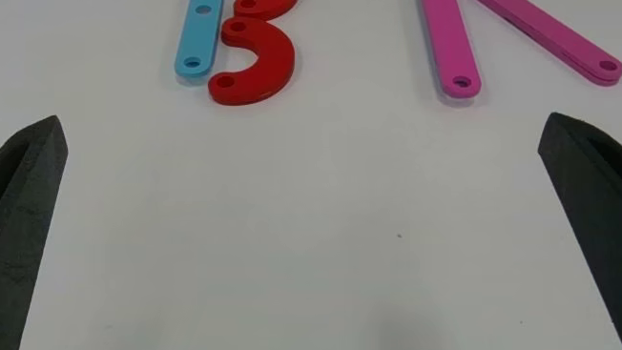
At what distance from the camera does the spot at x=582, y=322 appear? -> 24.4 centimeters
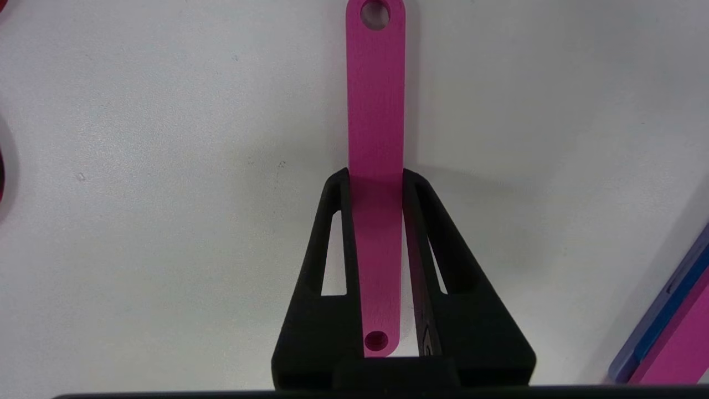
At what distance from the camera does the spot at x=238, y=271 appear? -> 13.7 centimeters
